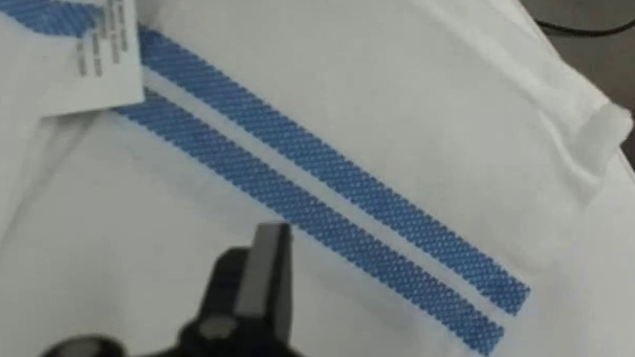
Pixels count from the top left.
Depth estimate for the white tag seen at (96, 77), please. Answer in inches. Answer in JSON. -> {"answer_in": 8.2}
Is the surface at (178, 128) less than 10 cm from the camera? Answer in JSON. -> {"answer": false}
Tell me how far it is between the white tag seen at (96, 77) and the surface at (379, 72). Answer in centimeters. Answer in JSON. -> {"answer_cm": 7.9}
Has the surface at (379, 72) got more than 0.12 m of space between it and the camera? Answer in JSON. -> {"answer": true}
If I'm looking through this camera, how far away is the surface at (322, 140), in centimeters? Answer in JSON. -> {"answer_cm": 22.2}
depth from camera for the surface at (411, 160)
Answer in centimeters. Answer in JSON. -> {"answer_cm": 22.6}
